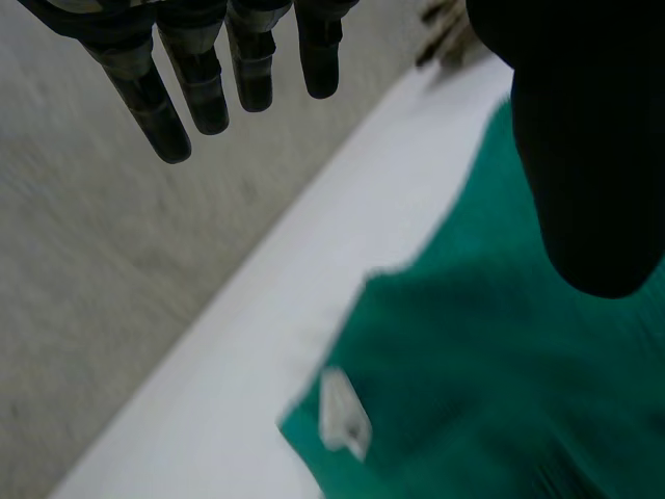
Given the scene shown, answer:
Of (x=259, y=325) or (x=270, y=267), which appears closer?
(x=259, y=325)

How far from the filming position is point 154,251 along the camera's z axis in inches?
22.99

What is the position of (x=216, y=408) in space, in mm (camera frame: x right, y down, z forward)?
(-102, 136, 355)

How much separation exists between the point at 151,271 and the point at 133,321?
7.3 centimetres

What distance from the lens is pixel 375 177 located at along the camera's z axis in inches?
19.56

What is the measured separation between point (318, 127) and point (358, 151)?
0.13 m

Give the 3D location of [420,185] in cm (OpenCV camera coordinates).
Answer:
(8.2, -6.4, 38.5)

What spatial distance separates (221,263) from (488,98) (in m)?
0.43

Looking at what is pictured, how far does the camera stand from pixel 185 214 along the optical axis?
610 millimetres

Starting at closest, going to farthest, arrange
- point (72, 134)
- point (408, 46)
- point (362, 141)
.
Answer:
point (72, 134)
point (362, 141)
point (408, 46)

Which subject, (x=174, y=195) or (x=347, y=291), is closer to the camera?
(x=347, y=291)

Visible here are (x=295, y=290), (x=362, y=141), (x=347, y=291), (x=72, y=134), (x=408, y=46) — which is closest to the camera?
(x=347, y=291)

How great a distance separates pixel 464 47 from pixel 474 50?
1.3 centimetres

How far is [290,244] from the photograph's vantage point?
0.55 metres

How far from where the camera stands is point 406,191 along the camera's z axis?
399 mm

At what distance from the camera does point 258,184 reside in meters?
0.68

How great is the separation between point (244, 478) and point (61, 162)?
1.586ft

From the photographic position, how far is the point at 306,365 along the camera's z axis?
0.984 feet

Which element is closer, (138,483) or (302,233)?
(138,483)

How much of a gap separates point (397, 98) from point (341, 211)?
1.162ft

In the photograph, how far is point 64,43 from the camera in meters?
0.54

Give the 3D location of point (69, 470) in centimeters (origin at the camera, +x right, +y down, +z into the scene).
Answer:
(-33.5, 27.6, 51.3)

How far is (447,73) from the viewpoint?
604 millimetres
